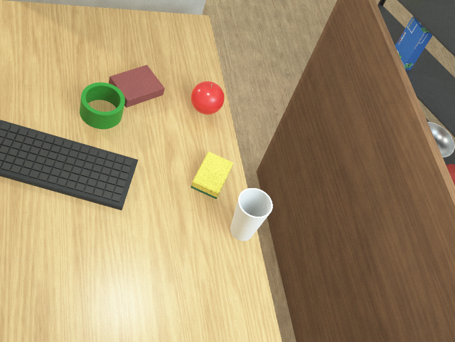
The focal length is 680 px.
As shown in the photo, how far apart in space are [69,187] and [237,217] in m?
0.346

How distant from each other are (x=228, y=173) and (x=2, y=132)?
19.11 inches

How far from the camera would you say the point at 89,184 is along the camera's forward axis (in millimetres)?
1392

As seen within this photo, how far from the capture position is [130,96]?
5.079 ft

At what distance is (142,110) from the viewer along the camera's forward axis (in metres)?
1.566

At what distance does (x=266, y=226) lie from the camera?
7.750ft

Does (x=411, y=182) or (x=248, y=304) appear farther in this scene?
(x=411, y=182)

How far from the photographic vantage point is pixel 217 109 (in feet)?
5.167

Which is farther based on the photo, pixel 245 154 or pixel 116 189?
pixel 245 154

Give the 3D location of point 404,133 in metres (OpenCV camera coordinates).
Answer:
(0.401, -0.084, 1.538)

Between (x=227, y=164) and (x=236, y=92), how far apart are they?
124.3cm

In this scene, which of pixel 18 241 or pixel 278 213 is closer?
pixel 18 241

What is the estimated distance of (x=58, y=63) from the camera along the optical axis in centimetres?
158.7

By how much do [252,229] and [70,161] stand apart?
403mm

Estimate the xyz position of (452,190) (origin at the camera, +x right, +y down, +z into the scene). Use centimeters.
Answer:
(45.7, 4.0, 138.5)

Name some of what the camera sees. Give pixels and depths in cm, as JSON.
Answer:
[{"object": "sponge", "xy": [212, 175], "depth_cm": 147.3}]

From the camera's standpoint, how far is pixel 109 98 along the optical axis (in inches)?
60.93

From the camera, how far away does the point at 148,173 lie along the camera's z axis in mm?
1466
